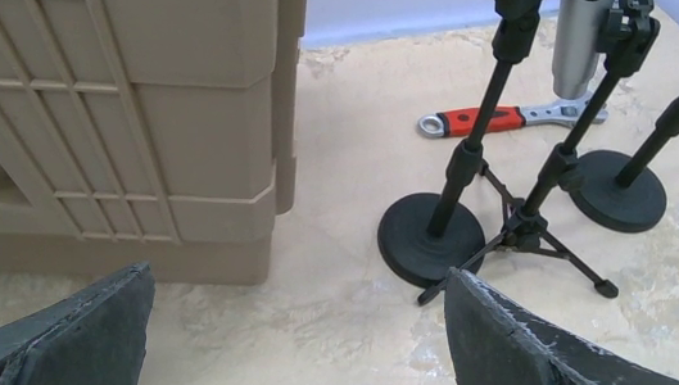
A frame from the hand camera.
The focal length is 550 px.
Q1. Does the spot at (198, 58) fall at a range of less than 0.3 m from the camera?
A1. yes

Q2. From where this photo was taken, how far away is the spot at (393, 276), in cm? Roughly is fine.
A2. 54 cm

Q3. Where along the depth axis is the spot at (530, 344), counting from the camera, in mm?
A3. 94 mm

